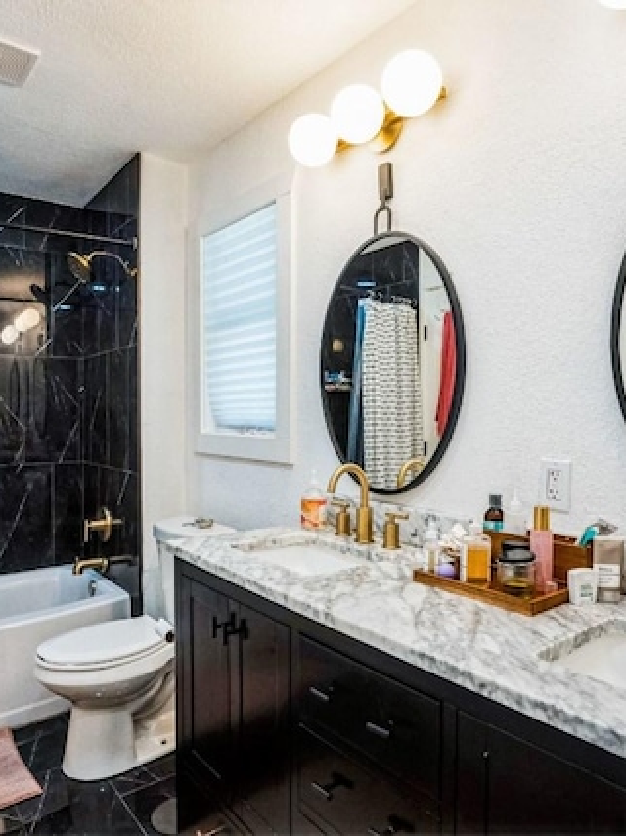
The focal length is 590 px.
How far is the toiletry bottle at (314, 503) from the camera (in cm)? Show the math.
Edges: (315, 470), (311, 529)
True size: about 19.9 cm
Apparent size = sqrt((315 - 311)^2 + (529 - 470)^2) = 59 px
Distance = focal length * true size / apparent size = 590 * 19.9 / 59 = 199.0 cm
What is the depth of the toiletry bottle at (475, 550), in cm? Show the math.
Edges: (477, 523), (474, 584)
True size: about 13.6 cm
Apparent size = sqrt((477 - 474)^2 + (584 - 523)^2) = 61 px
Distance = focal length * true size / apparent size = 590 * 13.6 / 61 = 131.5 cm
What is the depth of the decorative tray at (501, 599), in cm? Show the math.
Edges: (412, 572), (567, 574)
True size: about 33.1 cm
Apparent size = sqrt((567 - 412)^2 + (574 - 572)^2) = 155 px
Distance = focal length * true size / apparent size = 590 * 33.1 / 155 = 126.0 cm
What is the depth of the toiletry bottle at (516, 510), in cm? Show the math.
Edges: (518, 490), (514, 534)
True size: about 10.9 cm
Apparent size = sqrt((518 - 514)^2 + (534 - 490)^2) = 44 px
Distance = focal length * true size / apparent size = 590 * 10.9 / 44 = 146.2 cm
